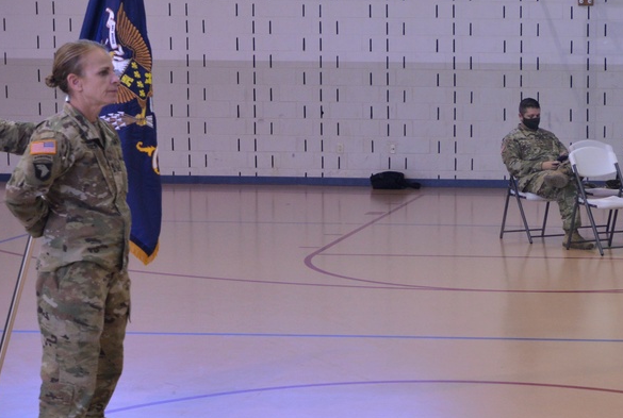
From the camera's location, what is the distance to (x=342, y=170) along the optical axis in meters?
15.1

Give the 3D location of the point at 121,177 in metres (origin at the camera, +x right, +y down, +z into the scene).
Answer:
(-0.67, -0.11, 3.71)

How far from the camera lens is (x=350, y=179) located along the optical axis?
594 inches

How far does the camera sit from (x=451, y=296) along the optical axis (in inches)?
283

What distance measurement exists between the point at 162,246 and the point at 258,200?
380 cm

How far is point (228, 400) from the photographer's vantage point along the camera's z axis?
480cm

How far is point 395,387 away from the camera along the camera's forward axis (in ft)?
16.2

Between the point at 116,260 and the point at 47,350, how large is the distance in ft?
1.23

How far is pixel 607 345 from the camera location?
570 cm

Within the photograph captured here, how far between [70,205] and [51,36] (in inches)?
487

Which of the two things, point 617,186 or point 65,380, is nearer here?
point 65,380

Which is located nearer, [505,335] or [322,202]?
[505,335]

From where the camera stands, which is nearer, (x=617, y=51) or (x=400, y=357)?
(x=400, y=357)

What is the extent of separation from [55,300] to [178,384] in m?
1.64

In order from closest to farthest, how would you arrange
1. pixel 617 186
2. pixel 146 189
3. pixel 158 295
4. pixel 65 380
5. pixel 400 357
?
pixel 65 380
pixel 146 189
pixel 400 357
pixel 158 295
pixel 617 186

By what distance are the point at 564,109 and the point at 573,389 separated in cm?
1024

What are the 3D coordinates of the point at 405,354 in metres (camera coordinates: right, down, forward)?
(0.50, 0.78, 5.55)

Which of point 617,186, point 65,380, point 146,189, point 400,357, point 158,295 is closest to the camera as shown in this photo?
point 65,380

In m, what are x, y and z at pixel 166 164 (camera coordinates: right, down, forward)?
(-2.12, -0.66, 15.32)

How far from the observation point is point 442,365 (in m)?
5.33

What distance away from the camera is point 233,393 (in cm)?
492

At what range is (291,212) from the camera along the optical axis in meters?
12.1

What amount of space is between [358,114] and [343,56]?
2.82ft
